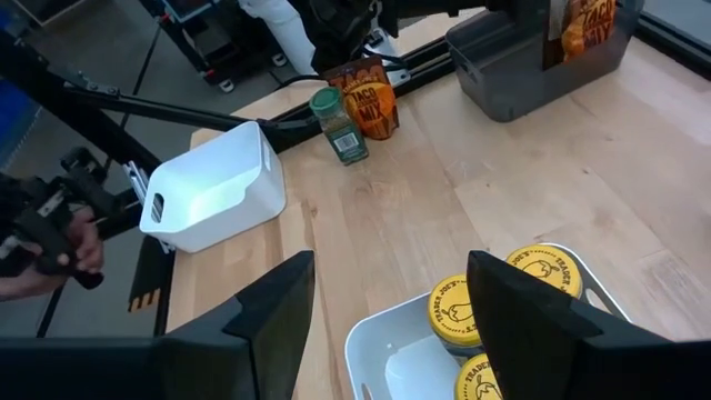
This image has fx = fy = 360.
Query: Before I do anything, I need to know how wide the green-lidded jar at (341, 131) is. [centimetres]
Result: 3.9 centimetres.
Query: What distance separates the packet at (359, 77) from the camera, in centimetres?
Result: 46.8 centimetres.
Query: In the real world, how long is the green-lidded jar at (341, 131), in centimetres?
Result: 10.9 centimetres.
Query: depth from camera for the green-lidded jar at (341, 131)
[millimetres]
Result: 478 millimetres.
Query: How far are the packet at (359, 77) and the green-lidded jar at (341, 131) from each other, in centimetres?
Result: 7.4 centimetres.
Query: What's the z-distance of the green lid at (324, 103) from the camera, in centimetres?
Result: 45.0 centimetres.
